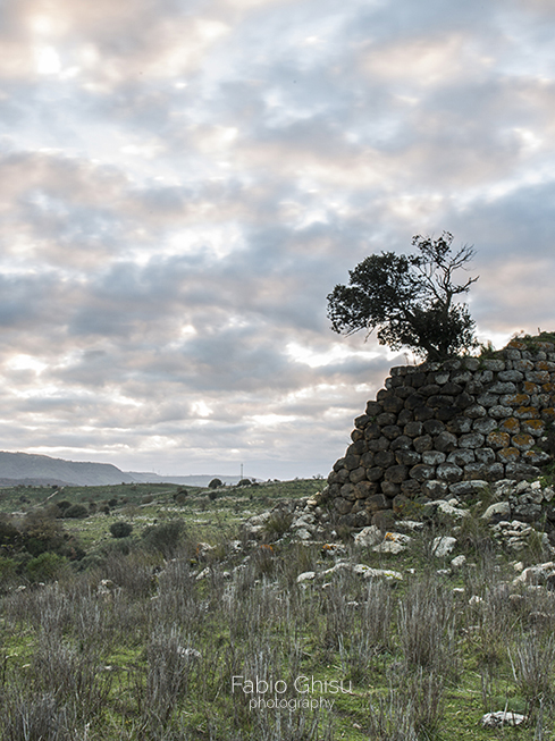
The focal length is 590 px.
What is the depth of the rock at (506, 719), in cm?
394.3
